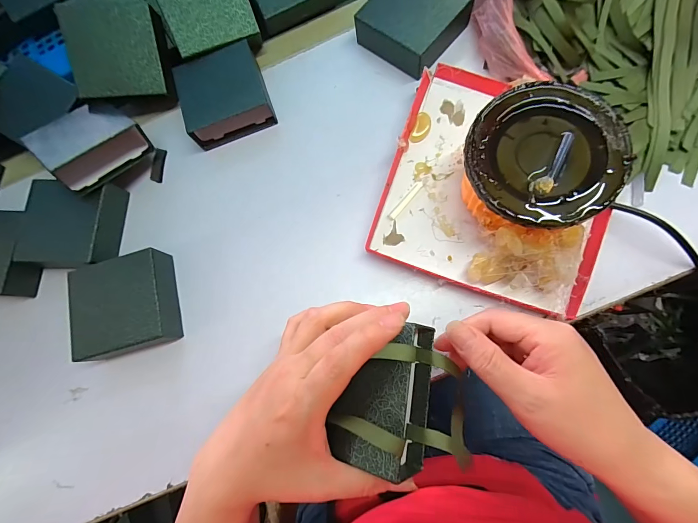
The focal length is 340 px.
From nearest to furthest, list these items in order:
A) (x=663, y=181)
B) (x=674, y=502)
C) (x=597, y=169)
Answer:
(x=674, y=502) → (x=597, y=169) → (x=663, y=181)

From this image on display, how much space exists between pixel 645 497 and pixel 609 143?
9.05 inches

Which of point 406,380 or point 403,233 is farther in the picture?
point 403,233

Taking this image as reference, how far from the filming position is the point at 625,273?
0.307m

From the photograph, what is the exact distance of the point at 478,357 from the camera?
0.211 metres

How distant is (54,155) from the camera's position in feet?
1.071

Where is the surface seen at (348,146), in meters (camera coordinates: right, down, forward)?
(0.000, -0.129, 0.374)

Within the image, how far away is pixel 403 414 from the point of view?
202 millimetres

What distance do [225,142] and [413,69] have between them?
226 mm

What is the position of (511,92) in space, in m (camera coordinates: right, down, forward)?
(0.128, -0.134, 0.266)

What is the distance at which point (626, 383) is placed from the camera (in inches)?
21.46

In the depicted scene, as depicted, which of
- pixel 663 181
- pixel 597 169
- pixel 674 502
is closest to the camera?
pixel 674 502

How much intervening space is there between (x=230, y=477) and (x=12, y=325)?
363 millimetres

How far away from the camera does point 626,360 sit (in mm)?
759

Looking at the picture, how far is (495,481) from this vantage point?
330 mm

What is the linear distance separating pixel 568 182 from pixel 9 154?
2.035ft

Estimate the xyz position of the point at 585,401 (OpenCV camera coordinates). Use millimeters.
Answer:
(135, 80, 191)

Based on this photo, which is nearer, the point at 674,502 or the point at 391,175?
the point at 674,502

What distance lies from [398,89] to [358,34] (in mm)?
79

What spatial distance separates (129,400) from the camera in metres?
0.371

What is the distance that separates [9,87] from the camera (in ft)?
1.279

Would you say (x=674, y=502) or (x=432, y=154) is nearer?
(x=674, y=502)
